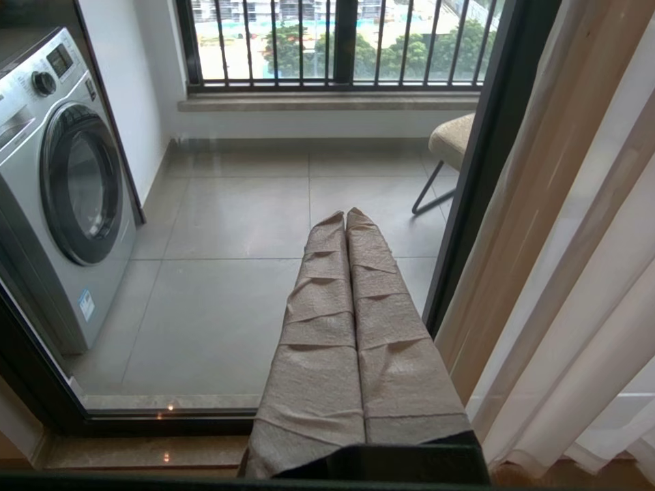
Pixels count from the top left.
> Farther one, pixel (x=233, y=124) or pixel (x=138, y=159)?
Of pixel (x=233, y=124) and pixel (x=138, y=159), the more distant from the viewpoint is pixel (x=233, y=124).
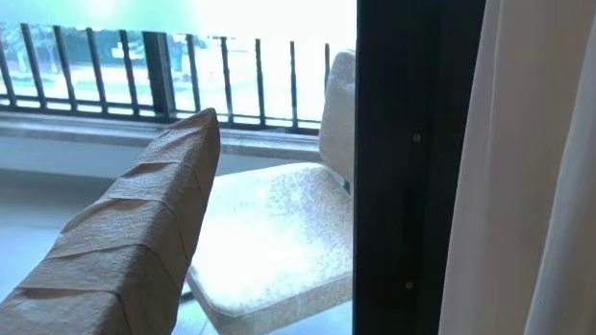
> Farther one, pixel (x=272, y=75) or pixel (x=312, y=253)?
Of pixel (x=272, y=75) and pixel (x=312, y=253), the more distant from the viewpoint is pixel (x=272, y=75).
